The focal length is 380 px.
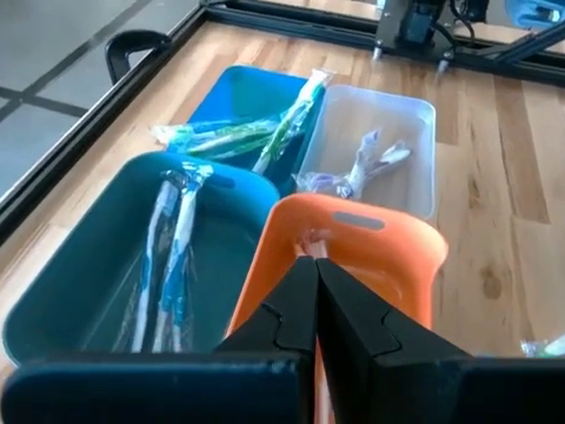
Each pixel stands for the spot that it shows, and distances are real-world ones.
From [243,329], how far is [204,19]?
28.42 inches

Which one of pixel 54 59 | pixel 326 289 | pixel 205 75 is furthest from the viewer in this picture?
pixel 54 59

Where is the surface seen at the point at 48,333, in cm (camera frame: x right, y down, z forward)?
(-17.2, 8.9, 27.5)

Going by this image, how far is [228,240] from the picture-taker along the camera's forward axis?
0.38m

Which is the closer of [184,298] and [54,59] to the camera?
[184,298]

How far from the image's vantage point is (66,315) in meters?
0.29

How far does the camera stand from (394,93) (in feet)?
1.87

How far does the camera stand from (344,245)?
14.05 inches

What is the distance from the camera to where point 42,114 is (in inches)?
71.39

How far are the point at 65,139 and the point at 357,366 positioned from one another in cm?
48.1

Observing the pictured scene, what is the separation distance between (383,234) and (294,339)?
0.939ft

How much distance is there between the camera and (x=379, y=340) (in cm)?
6.2

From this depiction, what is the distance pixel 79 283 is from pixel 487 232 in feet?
1.32

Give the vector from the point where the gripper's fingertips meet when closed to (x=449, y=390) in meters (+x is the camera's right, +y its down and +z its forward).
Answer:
(0.008, -0.002, -0.072)

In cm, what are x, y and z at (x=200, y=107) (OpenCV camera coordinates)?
(-9.0, -11.4, 41.7)

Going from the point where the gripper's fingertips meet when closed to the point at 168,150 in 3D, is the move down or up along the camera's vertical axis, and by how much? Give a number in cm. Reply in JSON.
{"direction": "up", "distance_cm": 7.9}

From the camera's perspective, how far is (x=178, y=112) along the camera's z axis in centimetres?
51.6

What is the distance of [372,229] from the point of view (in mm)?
334

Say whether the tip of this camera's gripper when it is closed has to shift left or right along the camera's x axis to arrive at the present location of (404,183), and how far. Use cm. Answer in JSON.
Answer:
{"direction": "right", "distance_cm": 13.1}

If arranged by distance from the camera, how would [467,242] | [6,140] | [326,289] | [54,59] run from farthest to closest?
1. [54,59]
2. [6,140]
3. [467,242]
4. [326,289]

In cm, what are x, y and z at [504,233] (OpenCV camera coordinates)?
(23.9, 2.4, 41.1)

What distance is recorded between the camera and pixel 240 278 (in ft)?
1.17

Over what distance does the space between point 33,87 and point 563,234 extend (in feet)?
7.61

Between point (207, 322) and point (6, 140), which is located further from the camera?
point (6, 140)

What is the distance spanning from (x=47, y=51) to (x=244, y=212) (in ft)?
8.01

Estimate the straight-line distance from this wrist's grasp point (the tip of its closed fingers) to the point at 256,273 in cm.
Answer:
17.9

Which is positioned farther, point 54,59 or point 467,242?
point 54,59
